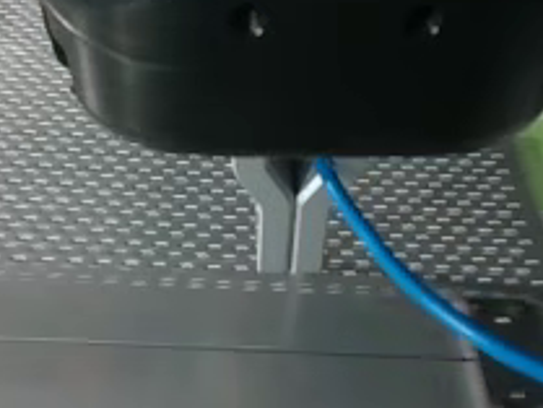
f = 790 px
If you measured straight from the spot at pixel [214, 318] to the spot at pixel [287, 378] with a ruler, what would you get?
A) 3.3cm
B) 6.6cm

B

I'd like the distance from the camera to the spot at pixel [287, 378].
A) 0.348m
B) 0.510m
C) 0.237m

B

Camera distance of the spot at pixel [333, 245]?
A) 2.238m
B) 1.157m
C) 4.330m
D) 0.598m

D

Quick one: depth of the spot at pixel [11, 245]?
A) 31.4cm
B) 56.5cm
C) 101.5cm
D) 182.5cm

B

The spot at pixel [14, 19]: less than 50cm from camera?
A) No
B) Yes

A

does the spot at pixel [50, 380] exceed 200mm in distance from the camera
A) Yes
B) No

A

